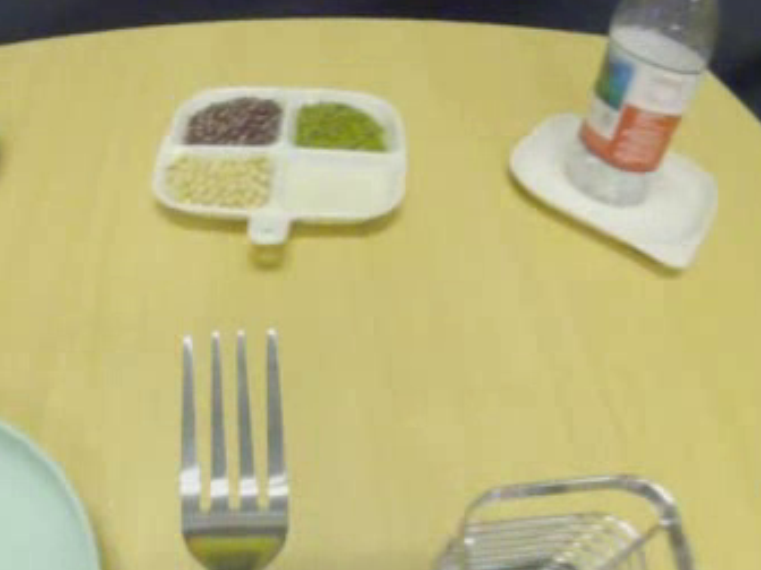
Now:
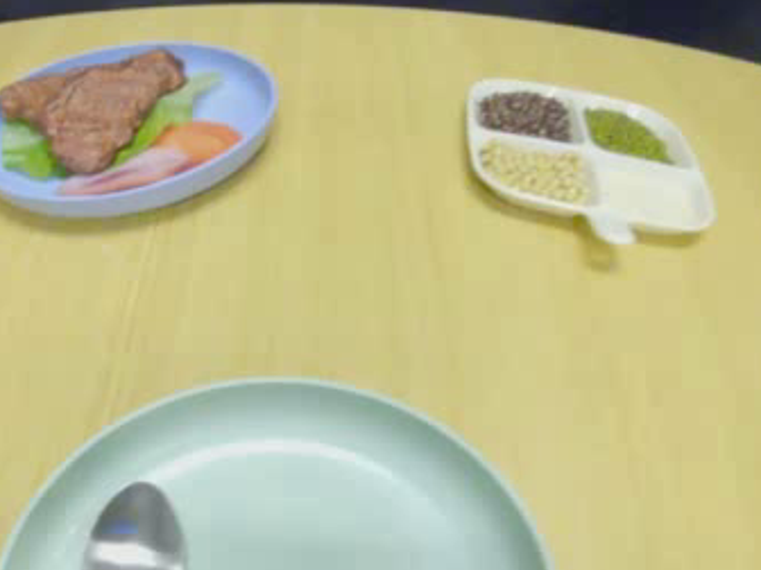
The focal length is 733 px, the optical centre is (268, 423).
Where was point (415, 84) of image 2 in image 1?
[143, 105]
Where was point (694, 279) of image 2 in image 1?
[369, 266]
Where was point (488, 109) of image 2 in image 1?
[194, 123]
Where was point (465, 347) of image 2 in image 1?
[104, 361]
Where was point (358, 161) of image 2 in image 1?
[62, 191]
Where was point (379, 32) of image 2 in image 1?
[134, 54]
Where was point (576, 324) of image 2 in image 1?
[221, 328]
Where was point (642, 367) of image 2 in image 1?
[282, 364]
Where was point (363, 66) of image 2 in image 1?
[103, 92]
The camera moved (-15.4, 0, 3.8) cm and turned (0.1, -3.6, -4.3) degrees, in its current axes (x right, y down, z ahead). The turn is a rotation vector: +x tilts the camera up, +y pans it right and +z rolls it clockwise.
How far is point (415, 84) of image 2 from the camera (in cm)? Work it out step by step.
Same point in image 1: (143, 105)
Lens distortion: too large to triangulate
Depth by eye ≈ 48.7 cm
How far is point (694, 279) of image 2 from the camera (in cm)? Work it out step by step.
Same point in image 1: (369, 266)
Lens distortion: too large to triangulate
Depth by eye ≈ 36.2 cm
